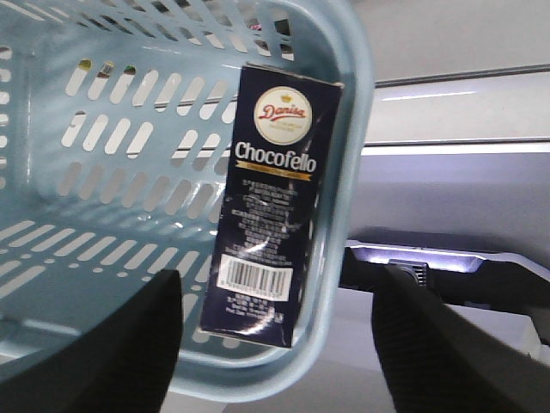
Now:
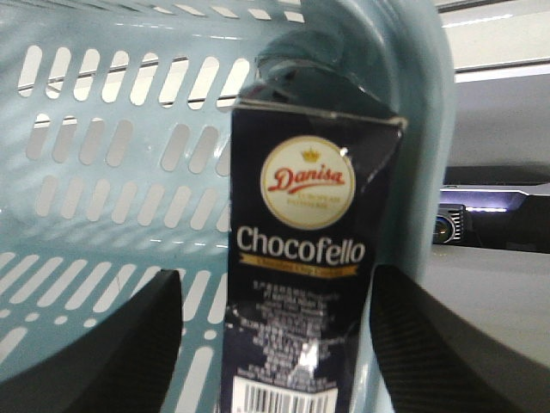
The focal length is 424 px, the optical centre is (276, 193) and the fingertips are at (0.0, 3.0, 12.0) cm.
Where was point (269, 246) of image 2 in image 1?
[255, 155]
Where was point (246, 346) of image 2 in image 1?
[233, 230]
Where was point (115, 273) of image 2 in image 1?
[119, 244]
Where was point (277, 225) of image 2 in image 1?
[262, 141]
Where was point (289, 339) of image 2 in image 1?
[262, 223]
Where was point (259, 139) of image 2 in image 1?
[255, 86]
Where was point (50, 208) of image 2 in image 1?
[70, 189]
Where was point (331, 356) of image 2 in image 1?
[289, 238]
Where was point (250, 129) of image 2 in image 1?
[251, 80]
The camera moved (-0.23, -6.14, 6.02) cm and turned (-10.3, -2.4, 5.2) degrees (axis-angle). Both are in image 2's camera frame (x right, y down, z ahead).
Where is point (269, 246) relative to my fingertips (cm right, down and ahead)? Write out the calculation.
In image 1: (255, 155)
Lens distortion: small
Corrected for the turn = (255, 155) rotated by (10.3, 2.4, -5.2) degrees = (265, 78)
Disparity in y = 78 - 246 = -168 px
Pixels from centre = 78 - 193 = -115 px
Depth = (focal length * move down - pixels from centre * move ahead) / disparity = (424 * (-6.14) - (-115) * 6.02) / (-168) = (-2603.36 - (-692.3)) / (-168) = -1911.06 / (-168) = 11.4 cm
Right of the camera = (x - centre x) * depth / focal length = (269 - 276) * 11.4 / 424 = -0.2 cm
Down from the camera = (y - centre y) * depth / focal length = (246 - 193) * 11.4 / 424 = 1.4 cm
From the fingertips = (right, down, depth) - fingertips = (-0.2, 1.4, 11.4) - (0.0, 3.0, 12.0) = (-0.2, -1.6, -0.6) cm
Between the fingers? maybe
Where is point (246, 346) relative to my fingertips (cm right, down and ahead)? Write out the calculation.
In image 1: (233, 230)
Lens distortion: small
Corrected for the turn = (233, 230) rotated by (10.3, 2.4, -5.2) degrees = (251, 157)
Disparity in y = 157 - 346 = -189 px
Pixels from centre = 157 - 193 = -36 px
Depth = (focal length * move down - pixels from centre * move ahead) / disparity = (424 * (-6.14) - (-36) * 6.02) / (-189) = (-2603.36 - (-216.72)) / (-189) = -2386.64 / (-189) = 12.6 cm
Right of the camera = (x - centre x) * depth / focal length = (246 - 276) * 12.6 / 424 = -0.9 cm
Down from the camera = (y - centre y) * depth / focal length = (346 - 193) * 12.6 / 424 = 4.5 cm
From the fingertips = (right, down, depth) - fingertips = (-0.9, 4.5, 12.6) - (0.0, 3.0, 12.0) = (-0.9, 1.5, 0.6) cm
Between the fingers? maybe
